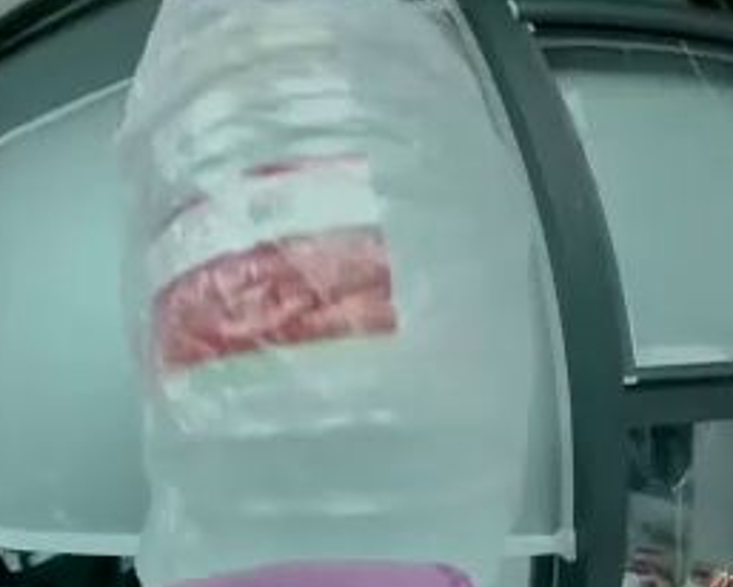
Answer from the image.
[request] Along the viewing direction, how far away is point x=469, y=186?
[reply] 0.272 m
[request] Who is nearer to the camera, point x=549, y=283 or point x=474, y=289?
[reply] point x=474, y=289
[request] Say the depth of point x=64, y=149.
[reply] 1.027 m
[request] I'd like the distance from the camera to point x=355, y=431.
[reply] 0.203 m
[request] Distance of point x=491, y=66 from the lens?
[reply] 0.999 m
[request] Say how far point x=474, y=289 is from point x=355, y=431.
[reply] 0.102 m
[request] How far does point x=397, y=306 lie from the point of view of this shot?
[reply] 0.224 m
